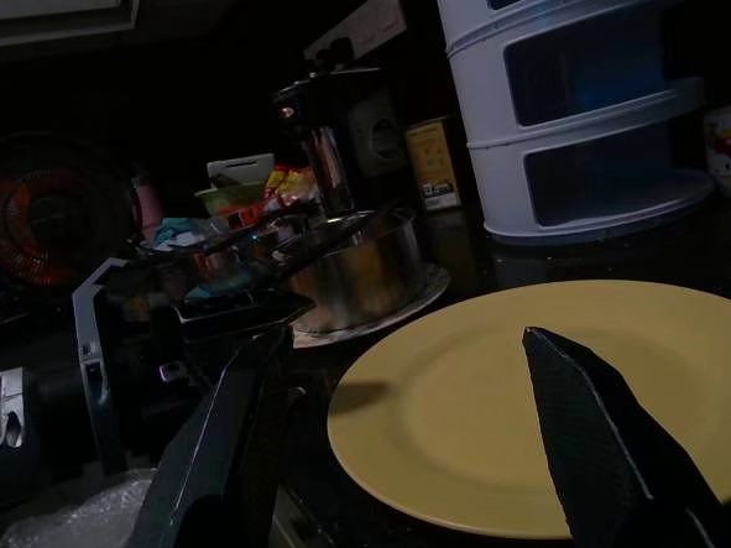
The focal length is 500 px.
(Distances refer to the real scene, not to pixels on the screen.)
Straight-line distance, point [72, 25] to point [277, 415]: 147 cm.
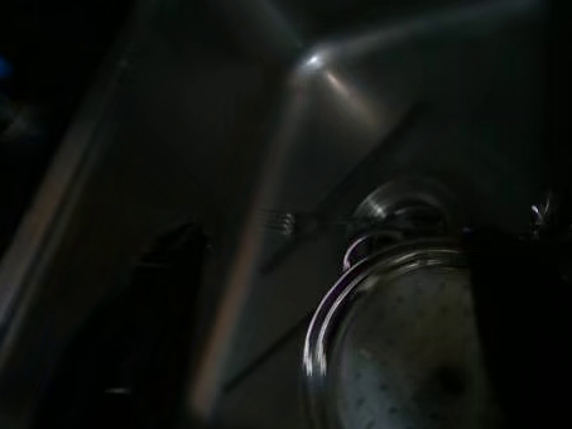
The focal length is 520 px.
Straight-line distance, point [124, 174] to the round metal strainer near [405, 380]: 28 cm.
